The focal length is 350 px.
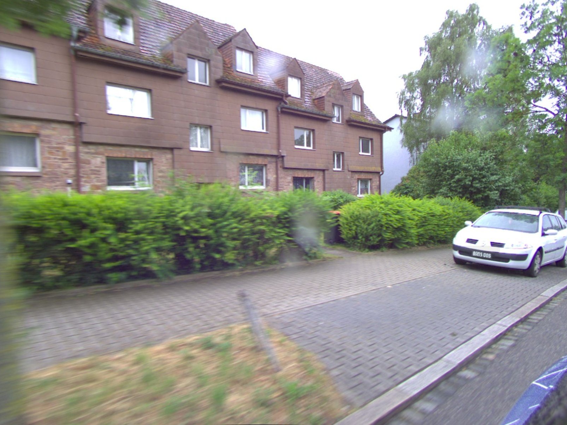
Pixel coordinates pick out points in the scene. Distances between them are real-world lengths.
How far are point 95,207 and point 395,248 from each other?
863 centimetres

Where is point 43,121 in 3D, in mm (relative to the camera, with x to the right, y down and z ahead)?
(-7778, -2832, 10879)

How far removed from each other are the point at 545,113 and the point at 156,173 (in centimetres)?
1347

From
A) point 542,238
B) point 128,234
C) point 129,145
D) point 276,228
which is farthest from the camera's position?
point 129,145

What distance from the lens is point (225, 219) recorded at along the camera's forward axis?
6.48 metres

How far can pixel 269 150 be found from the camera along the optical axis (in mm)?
17376

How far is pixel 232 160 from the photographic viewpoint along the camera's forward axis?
1614 centimetres

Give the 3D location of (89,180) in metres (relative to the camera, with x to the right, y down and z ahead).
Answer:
(-6.82, -1.08, 11.92)

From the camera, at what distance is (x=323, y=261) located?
8.30 m

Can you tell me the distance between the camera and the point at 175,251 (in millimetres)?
6161

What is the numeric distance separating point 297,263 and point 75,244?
4557mm

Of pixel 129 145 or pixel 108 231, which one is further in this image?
pixel 129 145

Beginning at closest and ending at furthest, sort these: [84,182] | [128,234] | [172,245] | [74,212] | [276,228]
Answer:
1. [74,212]
2. [128,234]
3. [172,245]
4. [276,228]
5. [84,182]

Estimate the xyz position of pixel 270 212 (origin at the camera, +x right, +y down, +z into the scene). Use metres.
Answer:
(-0.28, 0.00, 7.40)

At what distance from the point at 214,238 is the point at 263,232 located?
149 centimetres

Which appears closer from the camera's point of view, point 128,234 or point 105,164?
point 128,234

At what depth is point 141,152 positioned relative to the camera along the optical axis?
13152 millimetres

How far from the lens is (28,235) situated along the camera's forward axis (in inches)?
198

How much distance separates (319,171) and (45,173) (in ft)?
44.8

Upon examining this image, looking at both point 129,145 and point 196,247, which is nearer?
point 196,247

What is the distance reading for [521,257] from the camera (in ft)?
26.1

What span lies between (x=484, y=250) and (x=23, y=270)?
355 inches

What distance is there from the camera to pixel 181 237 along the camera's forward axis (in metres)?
6.29
